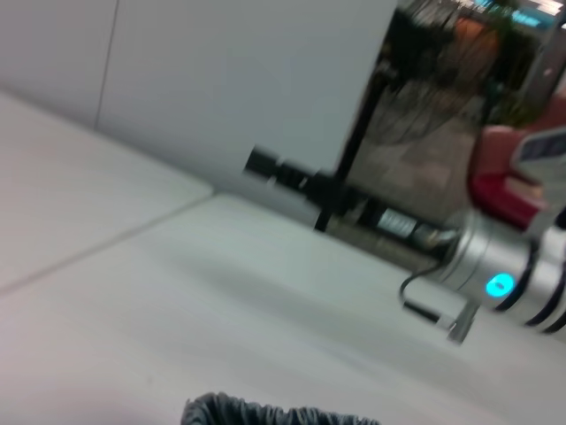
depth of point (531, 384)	0.557 metres.
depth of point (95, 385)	0.378 metres.
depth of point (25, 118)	0.814 metres.
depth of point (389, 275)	0.695 metres.
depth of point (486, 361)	0.572 metres.
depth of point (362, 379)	0.477 metres.
